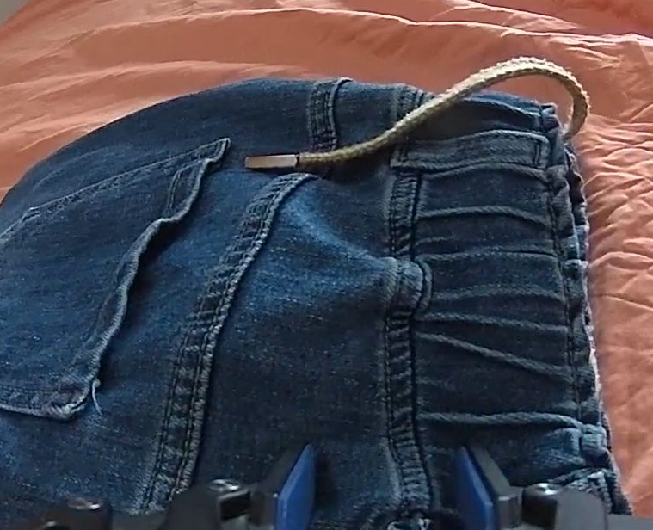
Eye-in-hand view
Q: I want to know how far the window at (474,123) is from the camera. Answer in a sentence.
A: There isn't a window in this view.
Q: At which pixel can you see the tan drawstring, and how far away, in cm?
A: (418,116), 22.4 centimeters
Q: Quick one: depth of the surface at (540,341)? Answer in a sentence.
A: The depth at the surface at (540,341) is 16.3 centimeters.
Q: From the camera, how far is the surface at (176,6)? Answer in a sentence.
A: In camera coordinates, the surface at (176,6) has a depth of 66.2 centimeters.
